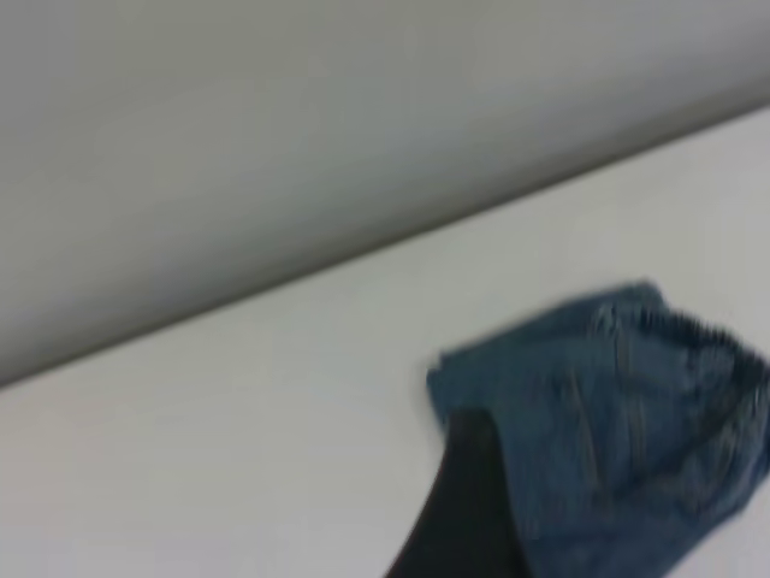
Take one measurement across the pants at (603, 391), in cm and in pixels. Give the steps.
Real size ≈ 22.3 cm
Edge pixels: (553, 310), (697, 542)
Apparent size = √((697 - 553)² + (542 - 310)²) = 273 px
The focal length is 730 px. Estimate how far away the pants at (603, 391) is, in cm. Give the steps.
Depth = focal length · real size / apparent size = 730 · 22.3 / 273 = 59.6 cm
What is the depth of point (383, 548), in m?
0.627
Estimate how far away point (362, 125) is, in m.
0.679
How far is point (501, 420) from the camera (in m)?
0.625
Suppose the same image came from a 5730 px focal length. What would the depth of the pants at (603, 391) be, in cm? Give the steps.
Depth = focal length · real size / apparent size = 5730 · 22.3 / 273 = 468.1 cm
